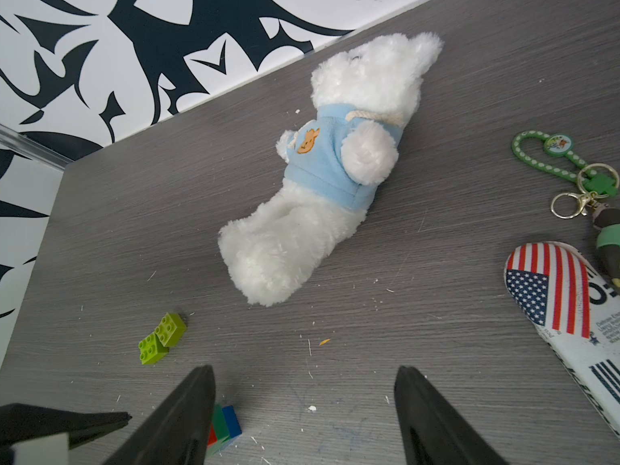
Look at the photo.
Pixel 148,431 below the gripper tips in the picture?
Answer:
yes
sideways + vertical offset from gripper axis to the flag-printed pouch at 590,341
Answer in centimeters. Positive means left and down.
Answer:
(-20.3, 7.1)
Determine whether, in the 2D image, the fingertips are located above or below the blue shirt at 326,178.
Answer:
below
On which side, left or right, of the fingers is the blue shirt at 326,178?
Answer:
right
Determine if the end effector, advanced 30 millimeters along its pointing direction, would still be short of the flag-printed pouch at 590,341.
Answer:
yes
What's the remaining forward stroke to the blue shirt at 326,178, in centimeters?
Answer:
19.9
